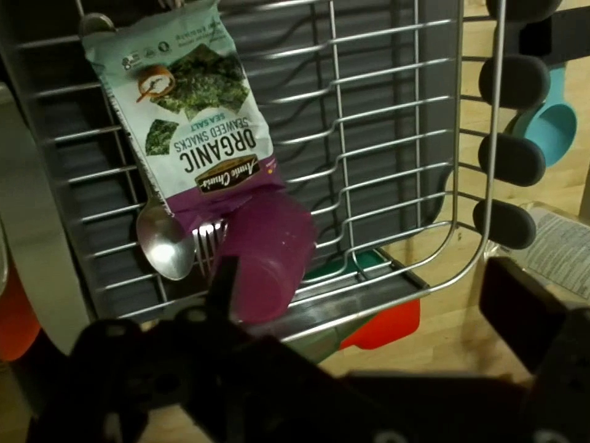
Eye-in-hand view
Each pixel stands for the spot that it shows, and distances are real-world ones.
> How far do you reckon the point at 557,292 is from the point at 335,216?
237 mm
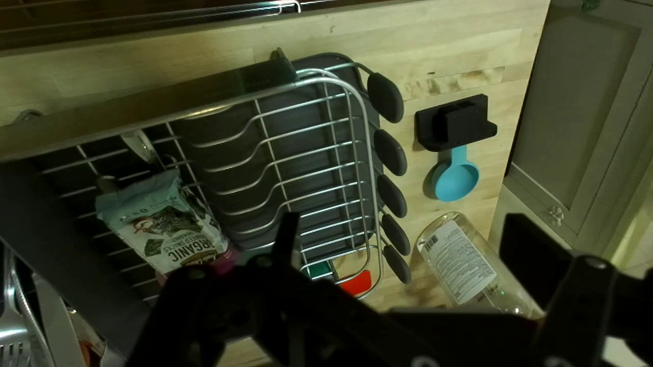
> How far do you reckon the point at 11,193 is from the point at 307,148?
279 mm
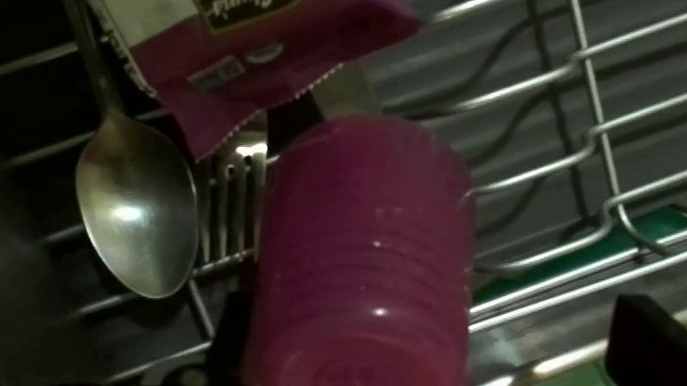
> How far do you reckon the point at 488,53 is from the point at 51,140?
178 mm
